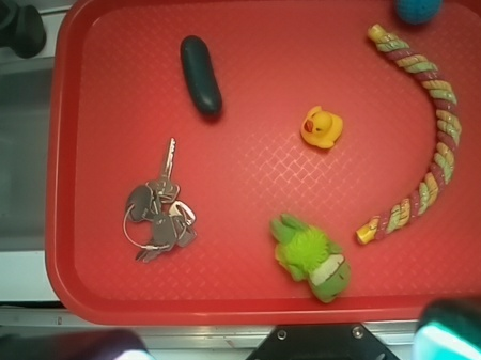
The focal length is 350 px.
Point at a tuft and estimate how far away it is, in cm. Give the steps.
Position in the image: (310, 252)
Edge pixels: (272, 221), (344, 289)
Apparent size = √((344 - 272)² + (289 - 221)²) = 99 px
True size ≈ 7.3 cm
Depth = focal length · true size / apparent size = 350 · 7.3 / 99 = 25.8 cm
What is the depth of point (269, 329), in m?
0.282
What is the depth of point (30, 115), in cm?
29.6
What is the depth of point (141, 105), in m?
0.295
